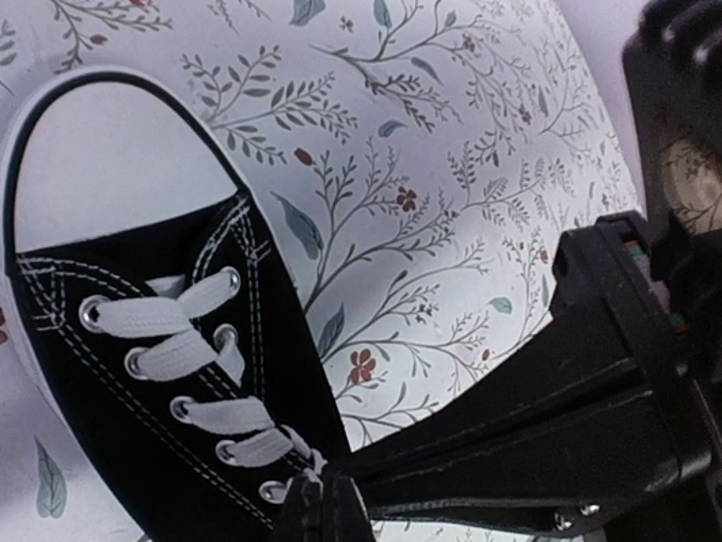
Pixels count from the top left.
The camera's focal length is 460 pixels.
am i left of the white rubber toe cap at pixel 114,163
no
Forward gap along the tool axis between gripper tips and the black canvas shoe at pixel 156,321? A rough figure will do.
3cm
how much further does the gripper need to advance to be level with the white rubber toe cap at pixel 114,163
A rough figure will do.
5cm
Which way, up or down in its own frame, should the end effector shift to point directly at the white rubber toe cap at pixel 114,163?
up
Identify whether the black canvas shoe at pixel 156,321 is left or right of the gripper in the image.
left
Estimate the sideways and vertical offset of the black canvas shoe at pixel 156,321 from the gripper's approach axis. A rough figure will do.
4cm to the left / 3cm up
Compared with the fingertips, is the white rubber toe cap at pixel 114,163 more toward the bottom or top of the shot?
top
